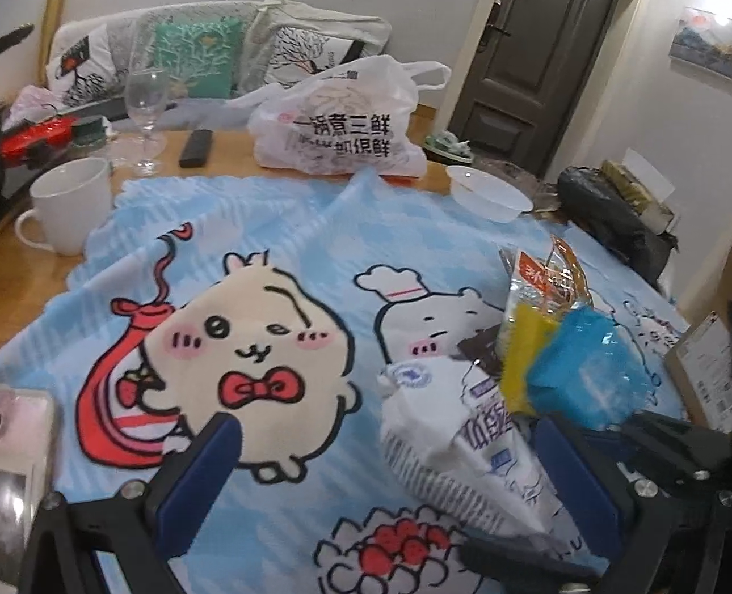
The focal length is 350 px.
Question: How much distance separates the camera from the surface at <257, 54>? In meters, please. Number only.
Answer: 1.189

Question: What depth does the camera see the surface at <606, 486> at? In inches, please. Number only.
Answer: 2.3

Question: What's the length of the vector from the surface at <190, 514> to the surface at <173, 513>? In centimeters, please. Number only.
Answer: 0.9

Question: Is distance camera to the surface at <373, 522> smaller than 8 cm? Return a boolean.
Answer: False

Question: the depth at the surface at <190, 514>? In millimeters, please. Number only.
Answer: 69

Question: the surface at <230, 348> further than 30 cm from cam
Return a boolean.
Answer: False

